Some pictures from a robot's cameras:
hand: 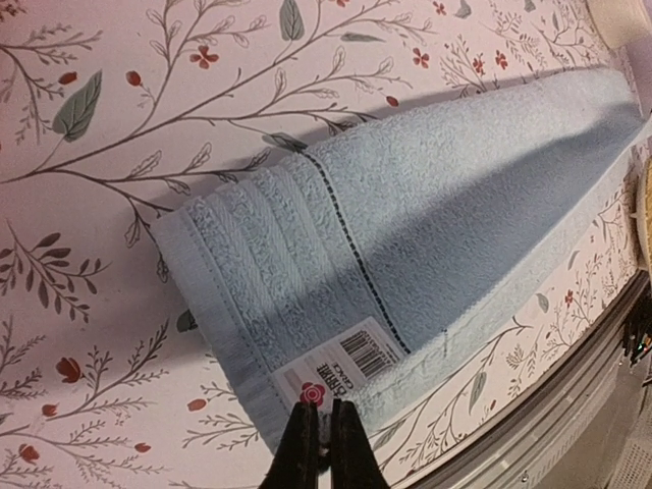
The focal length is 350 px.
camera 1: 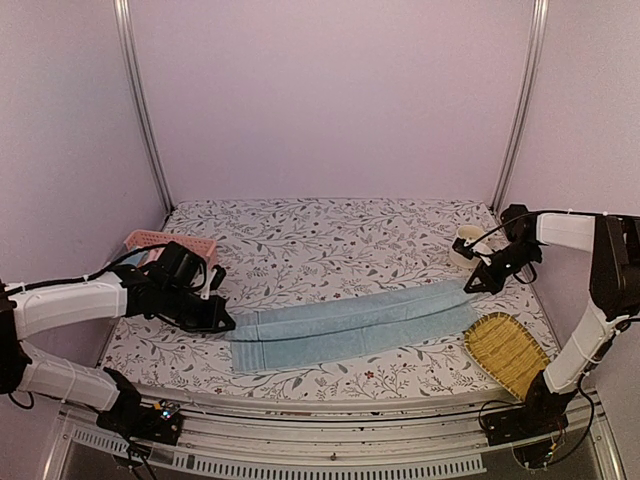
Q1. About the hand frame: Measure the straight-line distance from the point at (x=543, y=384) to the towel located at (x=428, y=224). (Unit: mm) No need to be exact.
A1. 236 mm

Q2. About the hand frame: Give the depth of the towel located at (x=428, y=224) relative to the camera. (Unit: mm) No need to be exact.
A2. 170 mm

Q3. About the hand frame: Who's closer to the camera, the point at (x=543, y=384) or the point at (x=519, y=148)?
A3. the point at (x=519, y=148)

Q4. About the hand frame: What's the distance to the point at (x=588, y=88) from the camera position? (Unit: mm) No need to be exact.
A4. 272 mm

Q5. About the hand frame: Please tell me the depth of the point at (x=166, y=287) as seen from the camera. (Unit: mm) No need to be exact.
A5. 134 mm

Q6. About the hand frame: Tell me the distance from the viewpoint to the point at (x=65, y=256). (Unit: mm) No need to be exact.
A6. 115 mm

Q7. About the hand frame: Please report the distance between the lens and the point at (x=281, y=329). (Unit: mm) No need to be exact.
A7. 135 mm

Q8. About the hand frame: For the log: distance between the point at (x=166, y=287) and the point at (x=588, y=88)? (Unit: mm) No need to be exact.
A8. 418 mm

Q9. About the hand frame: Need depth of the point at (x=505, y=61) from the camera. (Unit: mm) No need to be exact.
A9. 226 mm

